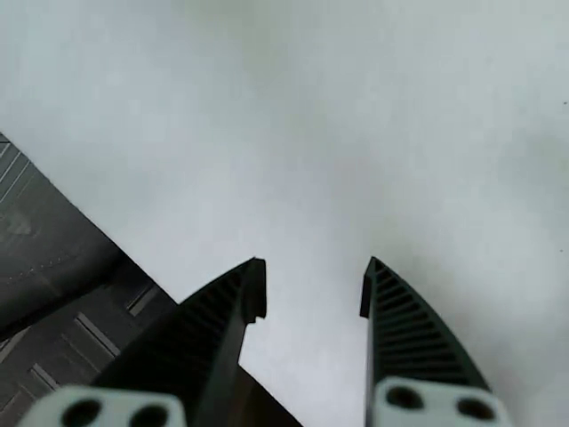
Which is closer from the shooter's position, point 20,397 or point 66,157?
point 66,157

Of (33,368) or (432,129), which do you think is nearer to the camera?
(432,129)

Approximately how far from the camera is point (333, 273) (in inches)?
9.55

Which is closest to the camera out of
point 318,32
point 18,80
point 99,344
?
point 318,32

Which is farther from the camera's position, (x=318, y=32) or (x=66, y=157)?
(x=66, y=157)

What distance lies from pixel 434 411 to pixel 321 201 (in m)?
0.169

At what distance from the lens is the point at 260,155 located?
235mm

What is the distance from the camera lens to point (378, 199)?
9.05 inches

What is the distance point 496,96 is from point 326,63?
0.090 metres

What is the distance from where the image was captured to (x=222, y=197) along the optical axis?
0.244 m

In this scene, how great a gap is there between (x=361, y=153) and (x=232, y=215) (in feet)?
0.279

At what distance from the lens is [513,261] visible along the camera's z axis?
0.738 feet

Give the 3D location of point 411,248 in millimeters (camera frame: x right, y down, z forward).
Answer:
(73, 19, 233)

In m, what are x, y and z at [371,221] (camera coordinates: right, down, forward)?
(0.050, 0.004, 0.233)

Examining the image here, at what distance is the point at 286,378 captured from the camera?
10.31 inches

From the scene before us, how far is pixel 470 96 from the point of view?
21.2 centimetres

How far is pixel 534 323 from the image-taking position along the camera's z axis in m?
0.230

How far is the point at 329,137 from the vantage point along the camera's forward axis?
227 millimetres

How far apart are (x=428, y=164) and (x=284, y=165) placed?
0.262 feet

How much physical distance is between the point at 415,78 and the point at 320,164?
6.7cm

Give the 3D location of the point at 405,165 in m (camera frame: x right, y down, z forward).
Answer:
(0.067, -0.027, 0.224)

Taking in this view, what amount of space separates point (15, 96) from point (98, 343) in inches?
42.55

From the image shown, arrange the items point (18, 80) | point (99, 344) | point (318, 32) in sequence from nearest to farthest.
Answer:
point (318, 32) < point (18, 80) < point (99, 344)
